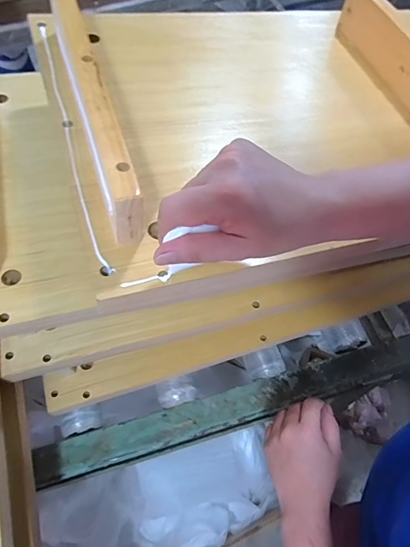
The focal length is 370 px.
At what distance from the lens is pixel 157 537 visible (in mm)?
693

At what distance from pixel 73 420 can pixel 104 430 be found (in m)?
0.048

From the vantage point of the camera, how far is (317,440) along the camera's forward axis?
1.289 ft

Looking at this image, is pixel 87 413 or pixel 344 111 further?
pixel 87 413

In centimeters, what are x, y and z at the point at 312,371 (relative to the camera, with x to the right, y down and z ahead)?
(16.8, 15.5, 57.1)

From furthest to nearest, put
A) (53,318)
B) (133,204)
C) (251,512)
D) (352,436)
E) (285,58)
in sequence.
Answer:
(352,436) > (251,512) > (285,58) > (53,318) > (133,204)

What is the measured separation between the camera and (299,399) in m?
0.548

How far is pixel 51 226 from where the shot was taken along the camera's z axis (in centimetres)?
41.8

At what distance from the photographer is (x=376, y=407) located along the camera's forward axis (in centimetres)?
120.4

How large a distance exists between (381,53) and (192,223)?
42.8 cm

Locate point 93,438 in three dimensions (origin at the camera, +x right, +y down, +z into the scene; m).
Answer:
(-0.163, 0.241, 0.526)

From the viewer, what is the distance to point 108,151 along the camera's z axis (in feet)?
0.942

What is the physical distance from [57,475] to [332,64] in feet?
2.184

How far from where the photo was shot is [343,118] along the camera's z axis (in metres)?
0.448

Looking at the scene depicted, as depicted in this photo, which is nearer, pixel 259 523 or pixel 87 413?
pixel 87 413

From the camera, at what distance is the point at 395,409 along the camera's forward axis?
1.220 metres

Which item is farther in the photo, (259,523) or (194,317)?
(259,523)

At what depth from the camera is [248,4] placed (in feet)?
4.247

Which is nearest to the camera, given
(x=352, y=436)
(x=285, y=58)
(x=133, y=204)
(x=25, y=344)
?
(x=133, y=204)

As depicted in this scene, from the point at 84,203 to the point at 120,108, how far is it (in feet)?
0.428

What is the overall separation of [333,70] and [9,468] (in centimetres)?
61.3

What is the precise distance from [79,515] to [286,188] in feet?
2.533

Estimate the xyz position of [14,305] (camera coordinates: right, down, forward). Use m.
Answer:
(-0.191, 0.033, 0.371)
